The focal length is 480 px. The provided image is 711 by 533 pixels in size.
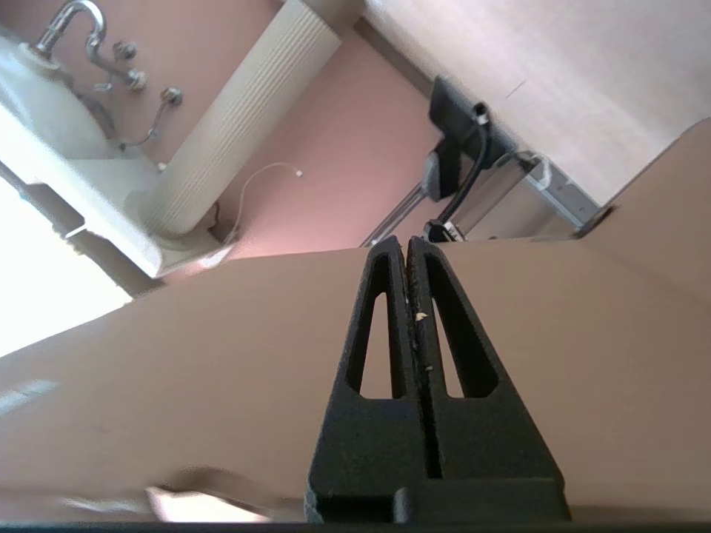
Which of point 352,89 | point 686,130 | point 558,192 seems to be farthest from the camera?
point 352,89

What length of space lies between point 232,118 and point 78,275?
36.76 inches

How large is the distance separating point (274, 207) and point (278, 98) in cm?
38.3

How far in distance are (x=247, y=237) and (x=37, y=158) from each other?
0.591 meters

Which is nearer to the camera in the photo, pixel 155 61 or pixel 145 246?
pixel 145 246

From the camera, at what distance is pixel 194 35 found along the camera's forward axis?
1.462 meters

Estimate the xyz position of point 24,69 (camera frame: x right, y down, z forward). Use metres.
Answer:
(-0.855, -0.507, 1.236)

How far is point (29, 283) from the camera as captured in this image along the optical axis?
1719 mm

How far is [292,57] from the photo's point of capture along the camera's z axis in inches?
44.32

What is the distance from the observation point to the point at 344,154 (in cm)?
141.1

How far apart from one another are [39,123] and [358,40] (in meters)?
0.849

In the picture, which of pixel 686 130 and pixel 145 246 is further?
pixel 145 246

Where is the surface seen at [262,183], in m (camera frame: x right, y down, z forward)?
(-0.285, -0.255, 1.467)

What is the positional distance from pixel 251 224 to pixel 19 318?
3.234 ft

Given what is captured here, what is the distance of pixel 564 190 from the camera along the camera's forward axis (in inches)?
37.79

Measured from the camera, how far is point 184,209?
1262 mm

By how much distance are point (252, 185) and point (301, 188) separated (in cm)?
15.7

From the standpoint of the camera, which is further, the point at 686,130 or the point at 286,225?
the point at 286,225

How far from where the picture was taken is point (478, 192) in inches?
49.20

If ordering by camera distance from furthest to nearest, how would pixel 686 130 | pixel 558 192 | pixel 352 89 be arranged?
1. pixel 352 89
2. pixel 558 192
3. pixel 686 130

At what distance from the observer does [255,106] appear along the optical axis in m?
1.165

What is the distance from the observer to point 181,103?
1505 millimetres

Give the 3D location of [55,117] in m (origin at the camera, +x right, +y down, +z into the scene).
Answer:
(-0.764, -0.380, 1.219)
